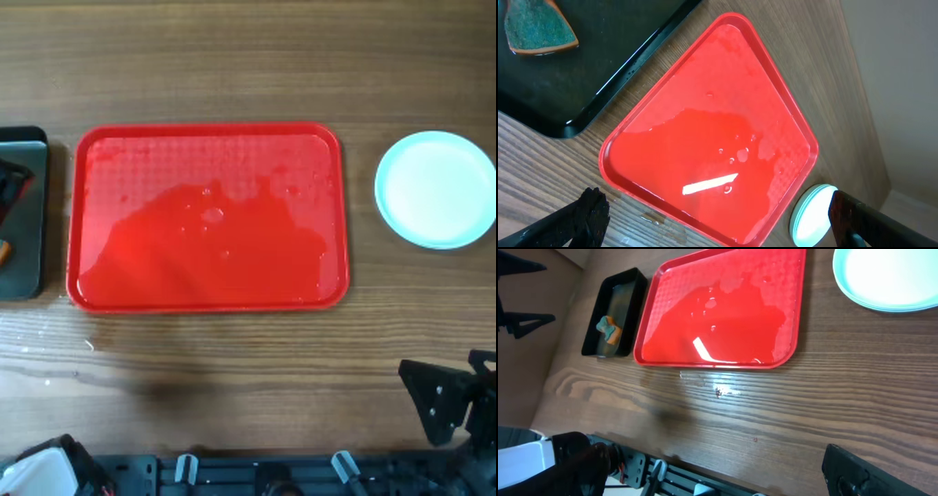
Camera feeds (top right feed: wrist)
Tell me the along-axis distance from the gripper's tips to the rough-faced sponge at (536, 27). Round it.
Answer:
Roughly 14 cm ahead of the tips.
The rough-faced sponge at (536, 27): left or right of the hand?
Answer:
Left, I think.
